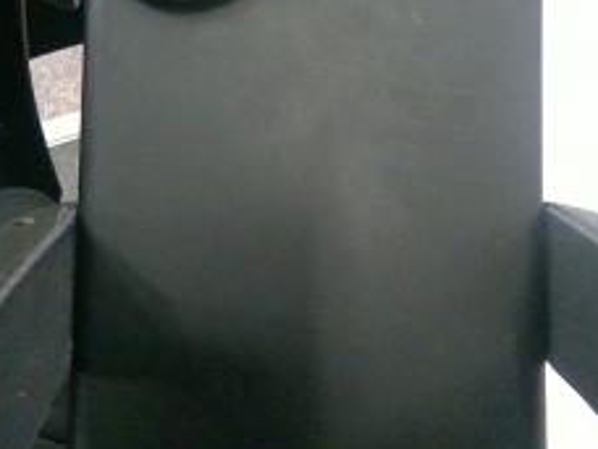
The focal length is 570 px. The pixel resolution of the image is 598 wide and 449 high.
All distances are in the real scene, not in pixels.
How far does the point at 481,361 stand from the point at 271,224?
0.114 ft

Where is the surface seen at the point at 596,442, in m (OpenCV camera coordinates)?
(0.096, 0.070, 0.193)

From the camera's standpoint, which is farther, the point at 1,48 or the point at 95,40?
the point at 1,48

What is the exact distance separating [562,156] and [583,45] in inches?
3.06

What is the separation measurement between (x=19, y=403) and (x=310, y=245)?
0.138 ft

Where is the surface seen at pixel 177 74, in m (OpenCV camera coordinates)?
(-0.017, -0.021, 0.078)

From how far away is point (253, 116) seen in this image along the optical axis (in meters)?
0.079

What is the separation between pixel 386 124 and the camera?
0.080m

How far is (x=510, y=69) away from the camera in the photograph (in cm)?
8.2

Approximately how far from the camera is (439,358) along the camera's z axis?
0.081 metres

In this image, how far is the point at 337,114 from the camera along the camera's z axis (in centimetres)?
8.0

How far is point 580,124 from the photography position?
0.275 metres

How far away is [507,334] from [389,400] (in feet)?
0.062

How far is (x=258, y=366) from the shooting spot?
0.261ft

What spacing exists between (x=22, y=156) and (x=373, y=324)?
0.416 metres

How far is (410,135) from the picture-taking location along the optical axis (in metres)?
0.081

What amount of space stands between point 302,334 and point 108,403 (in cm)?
2.9

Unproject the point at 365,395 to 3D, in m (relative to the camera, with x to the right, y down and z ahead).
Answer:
(0.009, 0.024, 0.080)

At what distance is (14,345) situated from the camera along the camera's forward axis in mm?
63

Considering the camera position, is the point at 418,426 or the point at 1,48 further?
the point at 1,48
